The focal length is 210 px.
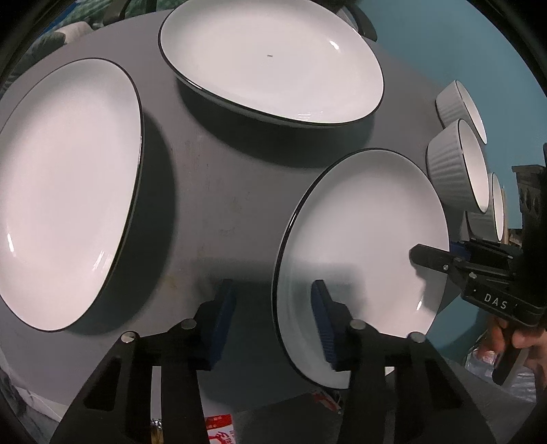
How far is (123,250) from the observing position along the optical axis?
0.317 feet

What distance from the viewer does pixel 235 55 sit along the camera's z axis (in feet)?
0.35

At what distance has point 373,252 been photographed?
14.1cm

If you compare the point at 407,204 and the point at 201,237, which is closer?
the point at 201,237

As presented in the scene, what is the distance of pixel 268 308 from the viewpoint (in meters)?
0.12

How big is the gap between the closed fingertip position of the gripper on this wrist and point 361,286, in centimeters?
6.5

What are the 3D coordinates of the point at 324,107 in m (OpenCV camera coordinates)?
(0.037, -0.090, 0.132)

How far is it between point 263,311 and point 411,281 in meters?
0.13

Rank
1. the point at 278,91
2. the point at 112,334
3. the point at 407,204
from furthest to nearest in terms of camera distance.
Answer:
the point at 407,204, the point at 278,91, the point at 112,334

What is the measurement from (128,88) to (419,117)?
0.905 feet

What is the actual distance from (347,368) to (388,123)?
196 mm

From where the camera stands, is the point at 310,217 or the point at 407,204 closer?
the point at 310,217

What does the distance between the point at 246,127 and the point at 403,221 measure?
0.14 metres

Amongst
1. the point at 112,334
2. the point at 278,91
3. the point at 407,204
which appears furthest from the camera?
the point at 407,204

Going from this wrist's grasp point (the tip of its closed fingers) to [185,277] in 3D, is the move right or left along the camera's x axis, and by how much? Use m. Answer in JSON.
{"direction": "left", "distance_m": 0.049}

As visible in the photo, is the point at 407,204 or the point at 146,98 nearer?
the point at 146,98

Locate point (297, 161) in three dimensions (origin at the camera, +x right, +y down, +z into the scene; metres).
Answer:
(0.015, -0.044, 0.128)

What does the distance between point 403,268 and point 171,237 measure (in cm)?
17.6

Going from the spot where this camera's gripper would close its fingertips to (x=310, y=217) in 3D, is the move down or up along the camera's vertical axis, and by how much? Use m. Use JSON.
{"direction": "up", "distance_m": 0.042}

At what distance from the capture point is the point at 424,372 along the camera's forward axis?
0.144ft

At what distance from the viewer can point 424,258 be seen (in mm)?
138

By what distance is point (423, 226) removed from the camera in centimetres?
14.8

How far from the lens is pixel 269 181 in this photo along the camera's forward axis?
4.83 inches

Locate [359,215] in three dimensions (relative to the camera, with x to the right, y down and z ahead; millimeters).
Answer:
(59, -10, 135)

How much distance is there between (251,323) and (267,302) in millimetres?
17

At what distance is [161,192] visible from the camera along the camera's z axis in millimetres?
104

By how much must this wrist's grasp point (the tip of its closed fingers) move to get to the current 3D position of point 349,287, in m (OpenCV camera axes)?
(0.054, 0.005, 0.005)
